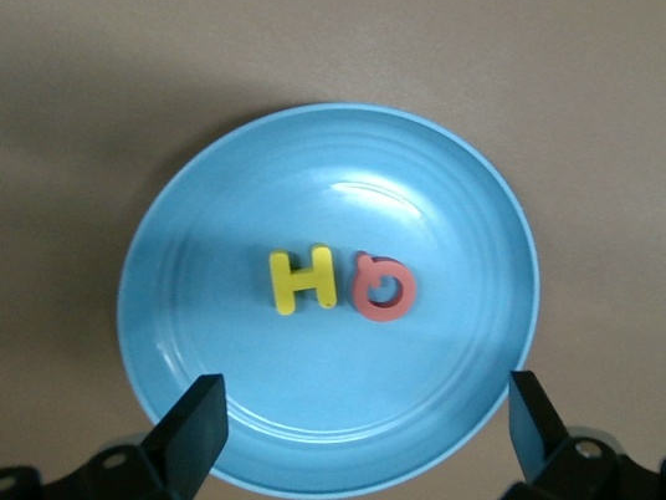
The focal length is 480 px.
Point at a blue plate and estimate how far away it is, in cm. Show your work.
Position in the image: (349, 403)
Edges: (181, 172), (480, 427)
Span in the image = √((480 − 181)² + (427 − 172)²) = 393 px
Actual span ≈ 19.4 cm
Distance = focal length × actual span / span in the image = 480 × 19.4 / 393 = 23.7 cm
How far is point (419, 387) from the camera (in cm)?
26.2
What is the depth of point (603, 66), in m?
0.262
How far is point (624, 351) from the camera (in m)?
0.299
